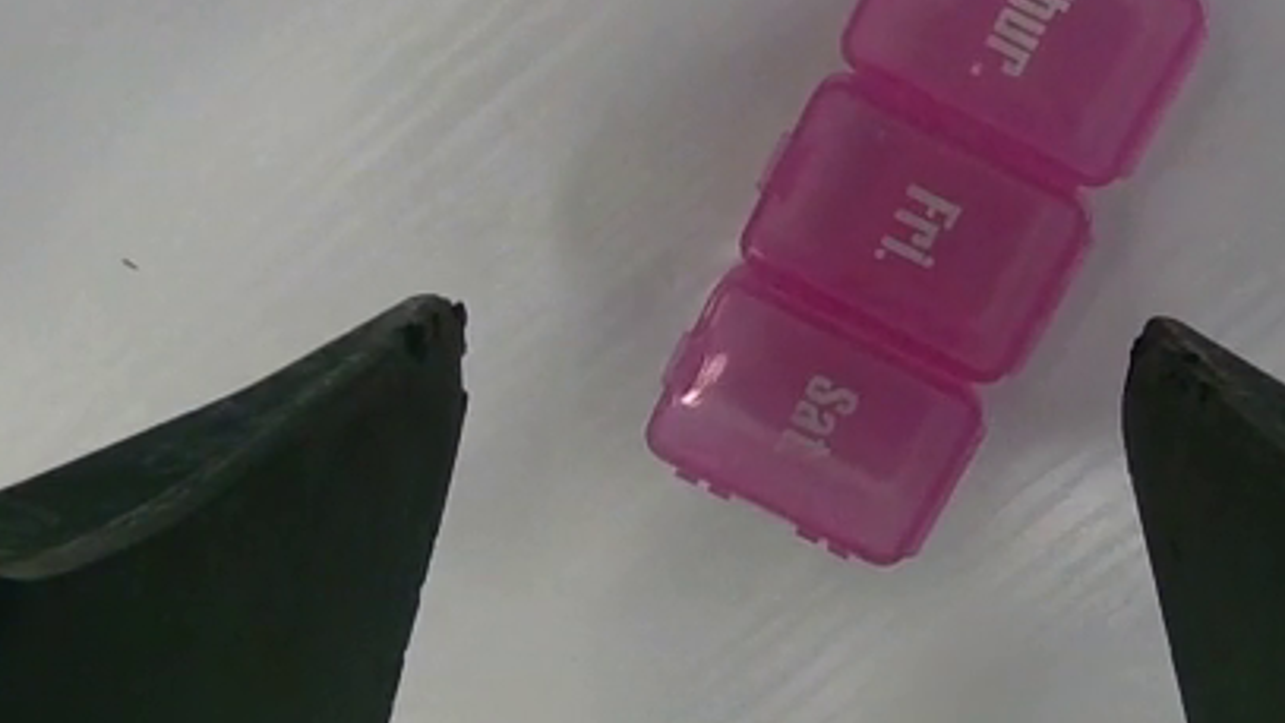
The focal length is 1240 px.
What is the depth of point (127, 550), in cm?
7.9
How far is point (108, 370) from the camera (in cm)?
18.9
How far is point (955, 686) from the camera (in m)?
0.186
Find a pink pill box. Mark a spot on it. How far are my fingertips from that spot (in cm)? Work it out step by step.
Where the fingertips would meet: pixel (786, 344), depth ≈ 14.9 cm
Pink pill box: pixel (1018, 52), depth ≈ 14.7 cm
Forward = object depth - fingertip depth = 14.7 - 14.9 = -0.2 cm
Right of the fingertips ≈ 2.8 cm
Down from the fingertips ≈ -3.5 cm
Distance = √(forward² + right² + down²) = √((-0.2)² + 2.8² + (-3.5)²) = 4.5 cm
